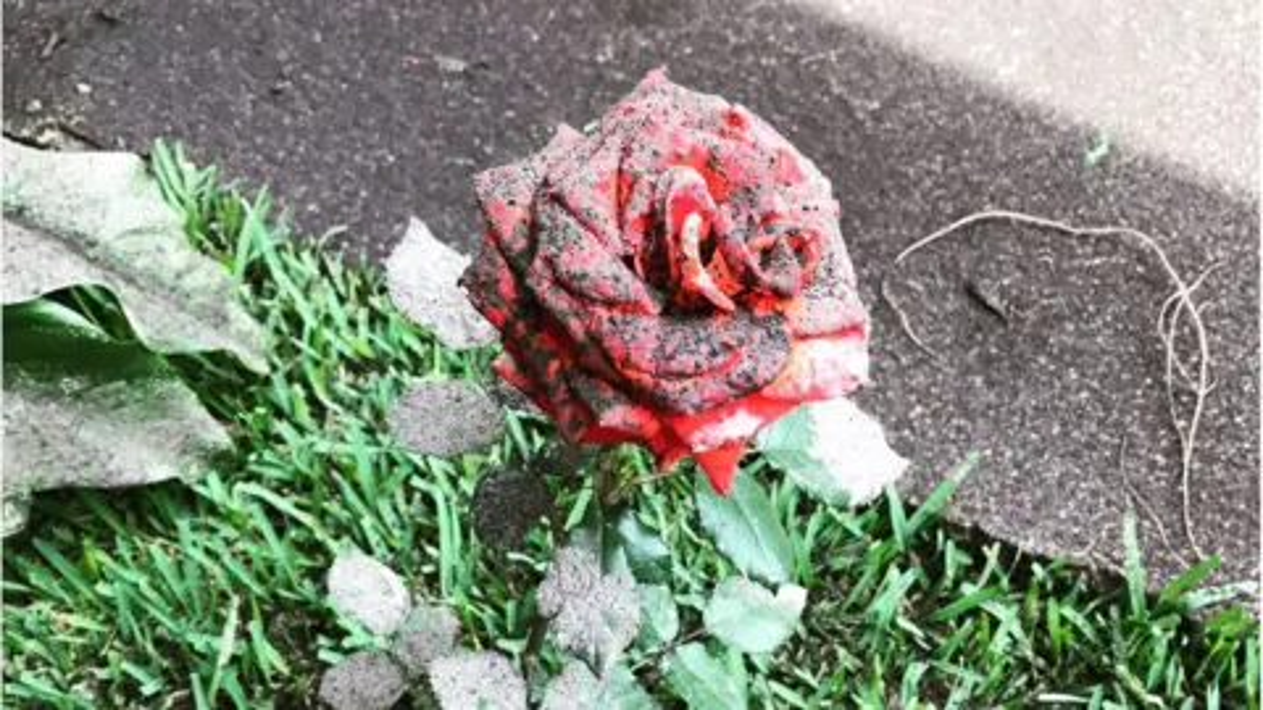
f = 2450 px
Input: Please tell me the depth of the surface at 351,74 as seen from the camera.
Output: 0.958 m
Input: Tell me the distance from the viewpoint to the ash-covered leaf at 832,450.
Output: 0.660 m
Input: ok so the surface at 690,385 and the surface at 851,177, which one is further away from the camera in this shot
Output: the surface at 851,177
Input: Tell me which of the surface at 369,356 and the red rose at 669,277 is more distant from the lens.
Output: the surface at 369,356
